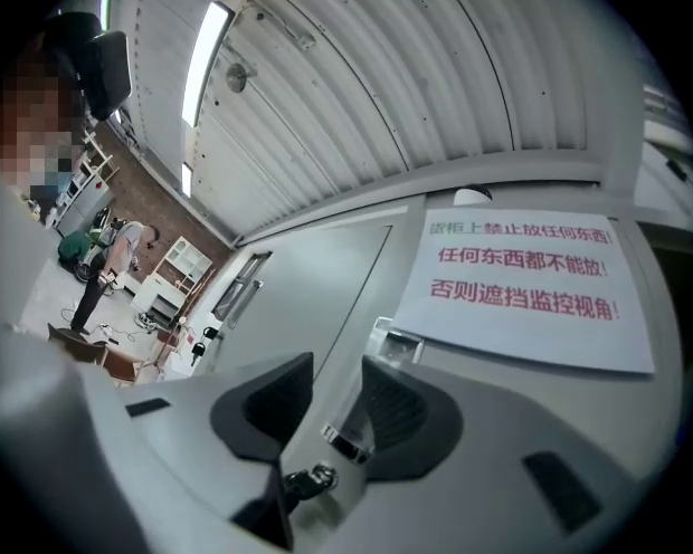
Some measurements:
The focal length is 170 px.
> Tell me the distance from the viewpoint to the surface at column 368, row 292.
Approximately 184 mm.
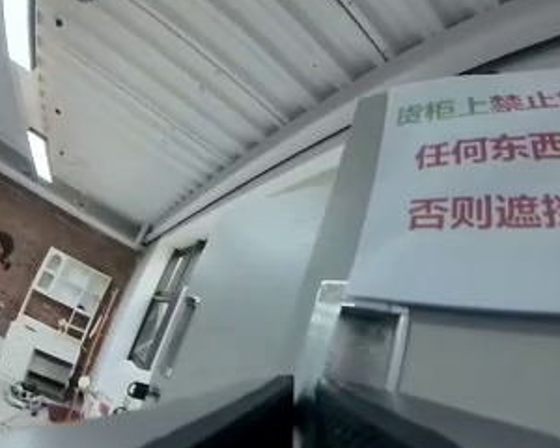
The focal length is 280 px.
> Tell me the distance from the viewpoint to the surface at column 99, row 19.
Approximately 1326 mm.
